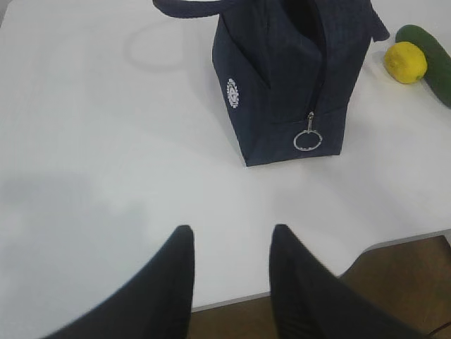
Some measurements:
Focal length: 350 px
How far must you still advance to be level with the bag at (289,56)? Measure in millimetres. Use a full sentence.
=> The fingertips would come level with the bag at (289,56) after a forward move of 216 mm.
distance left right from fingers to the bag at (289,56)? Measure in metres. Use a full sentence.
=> The lateral move that lines the hand up with the bag at (289,56) is 0.052 m to the right.
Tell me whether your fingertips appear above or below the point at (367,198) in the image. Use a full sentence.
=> The fingertips appear below the point at (367,198) in the image.
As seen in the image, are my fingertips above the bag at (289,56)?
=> No.
